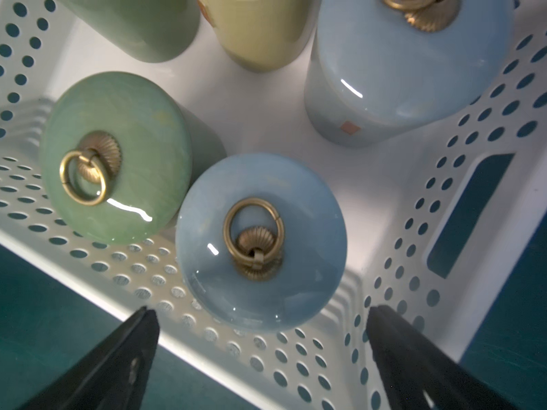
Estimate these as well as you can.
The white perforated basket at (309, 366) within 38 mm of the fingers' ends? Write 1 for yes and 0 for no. 0
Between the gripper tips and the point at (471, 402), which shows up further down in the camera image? the point at (471, 402)
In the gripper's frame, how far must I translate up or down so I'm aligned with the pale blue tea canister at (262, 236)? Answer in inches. up: 1.4
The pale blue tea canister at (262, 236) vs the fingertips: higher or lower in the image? higher
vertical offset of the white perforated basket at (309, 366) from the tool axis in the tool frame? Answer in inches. down: 2.3
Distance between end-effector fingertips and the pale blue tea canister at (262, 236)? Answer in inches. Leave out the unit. 1.4
